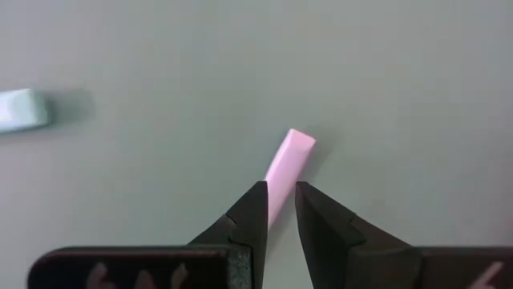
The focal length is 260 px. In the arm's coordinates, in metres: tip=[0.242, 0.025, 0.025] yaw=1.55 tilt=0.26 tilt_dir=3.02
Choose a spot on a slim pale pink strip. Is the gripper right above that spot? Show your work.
Slim pale pink strip: at (292, 152)
Where the gripper would land: (276, 177)
Gap right in the image ≈ 0.009 m
Gap up in the image ≈ 0.013 m
Image right, in the arm's axes = (cos(yaw), sin(yaw)) = (cos(1.55), sin(1.55)) = (0.021, 1.000)
Image up, in the arm's axes = (-sin(yaw), cos(yaw)) = (-1.000, 0.021)
Move = gap right × image right + gap up × image up = 0.009 × (0.021, 1.000) + 0.013 × (-1.000, 0.021) = (-0.013, 0.009) m
New position = tip + move = (0.242, 0.025) + (-0.013, 0.009) = (0.229, 0.034) m
Distance to move = √((-0.013)² + 0.009²) = 0.016 m
Lined up (within 0.02 m)? 0.016 < 0.02, so yes
